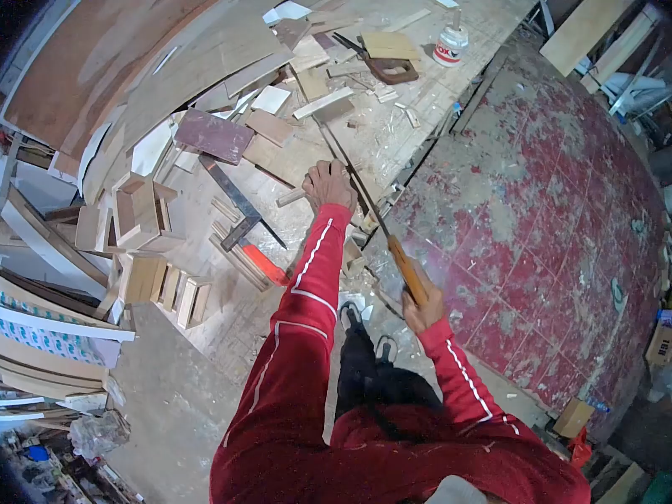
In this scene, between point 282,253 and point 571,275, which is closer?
point 282,253

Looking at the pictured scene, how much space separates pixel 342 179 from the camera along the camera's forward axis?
1.629 ft

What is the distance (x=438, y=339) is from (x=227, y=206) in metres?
0.53

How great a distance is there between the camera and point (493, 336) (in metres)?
1.06

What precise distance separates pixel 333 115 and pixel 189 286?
0.51m

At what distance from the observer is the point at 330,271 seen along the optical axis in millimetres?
417

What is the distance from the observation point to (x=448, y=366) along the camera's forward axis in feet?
1.21

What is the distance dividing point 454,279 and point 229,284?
966 mm

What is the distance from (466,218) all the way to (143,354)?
2133 mm

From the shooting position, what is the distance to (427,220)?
3.715ft

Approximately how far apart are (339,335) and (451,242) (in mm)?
694

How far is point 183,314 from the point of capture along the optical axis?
492 millimetres

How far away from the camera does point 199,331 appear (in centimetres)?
56.8

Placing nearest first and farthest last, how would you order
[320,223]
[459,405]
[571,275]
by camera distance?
[459,405], [320,223], [571,275]

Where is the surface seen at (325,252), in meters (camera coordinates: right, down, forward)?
(-0.018, 0.002, 0.431)

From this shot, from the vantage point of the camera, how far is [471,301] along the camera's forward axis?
1082mm

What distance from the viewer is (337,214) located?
47.2cm

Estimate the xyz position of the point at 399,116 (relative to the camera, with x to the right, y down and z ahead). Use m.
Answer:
(0.151, -0.332, 0.553)

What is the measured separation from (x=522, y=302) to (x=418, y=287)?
3.476ft

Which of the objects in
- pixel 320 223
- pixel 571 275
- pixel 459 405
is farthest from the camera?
pixel 571 275

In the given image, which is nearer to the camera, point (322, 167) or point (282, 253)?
point (322, 167)

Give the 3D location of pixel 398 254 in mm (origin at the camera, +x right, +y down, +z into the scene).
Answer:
(108, 4, 440)
